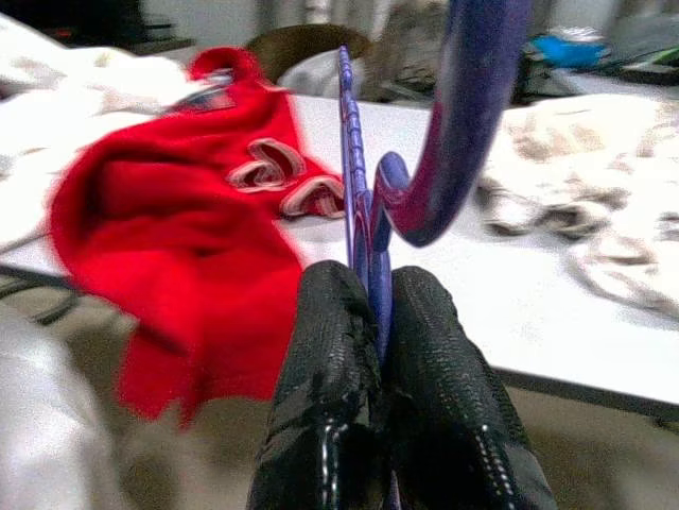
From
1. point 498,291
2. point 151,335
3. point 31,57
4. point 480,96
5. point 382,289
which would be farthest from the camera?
point 31,57

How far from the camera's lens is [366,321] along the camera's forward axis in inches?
2.79

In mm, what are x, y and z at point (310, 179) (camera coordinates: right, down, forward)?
(-25, -60, 346)

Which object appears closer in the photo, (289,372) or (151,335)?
(289,372)

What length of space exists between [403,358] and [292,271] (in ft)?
0.709

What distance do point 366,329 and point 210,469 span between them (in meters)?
0.970

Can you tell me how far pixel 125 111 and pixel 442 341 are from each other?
484mm

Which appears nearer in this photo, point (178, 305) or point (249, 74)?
point (178, 305)

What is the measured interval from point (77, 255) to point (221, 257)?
0.088m

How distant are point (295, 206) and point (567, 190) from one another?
0.265m

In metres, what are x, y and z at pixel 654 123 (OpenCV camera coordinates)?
(0.358, -0.149, 0.486)

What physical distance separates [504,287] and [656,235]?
14.2 centimetres

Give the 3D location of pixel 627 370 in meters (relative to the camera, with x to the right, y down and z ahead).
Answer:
(0.187, 0.076, 0.279)

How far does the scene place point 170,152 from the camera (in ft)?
1.015

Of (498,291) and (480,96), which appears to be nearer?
(480,96)

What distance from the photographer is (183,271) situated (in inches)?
10.99

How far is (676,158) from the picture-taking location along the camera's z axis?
458 mm

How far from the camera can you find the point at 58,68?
0.441 meters

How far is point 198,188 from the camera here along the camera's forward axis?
293mm

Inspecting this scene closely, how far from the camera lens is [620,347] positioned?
0.296m

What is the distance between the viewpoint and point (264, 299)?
0.876 feet

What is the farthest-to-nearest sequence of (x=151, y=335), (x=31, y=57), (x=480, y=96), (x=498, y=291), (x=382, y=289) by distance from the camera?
(x=31, y=57), (x=498, y=291), (x=151, y=335), (x=382, y=289), (x=480, y=96)

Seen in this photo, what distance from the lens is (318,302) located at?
0.238 ft
